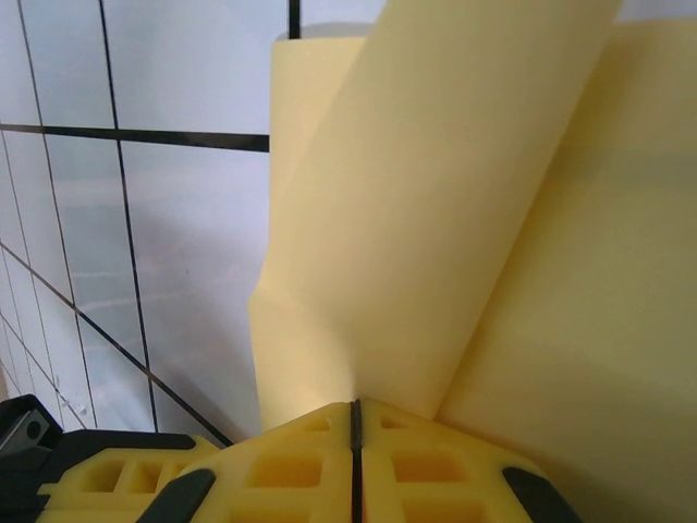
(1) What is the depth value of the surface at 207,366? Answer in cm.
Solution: 14.6 centimeters.
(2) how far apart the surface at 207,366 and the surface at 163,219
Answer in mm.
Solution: Just about 52 millimeters.
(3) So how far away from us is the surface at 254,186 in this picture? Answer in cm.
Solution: That's 10.6 centimeters.
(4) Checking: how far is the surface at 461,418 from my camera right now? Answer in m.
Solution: Its depth is about 0.078 meters.
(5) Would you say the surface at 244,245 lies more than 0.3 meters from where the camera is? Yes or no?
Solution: No
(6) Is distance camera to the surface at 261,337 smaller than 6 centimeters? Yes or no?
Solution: No
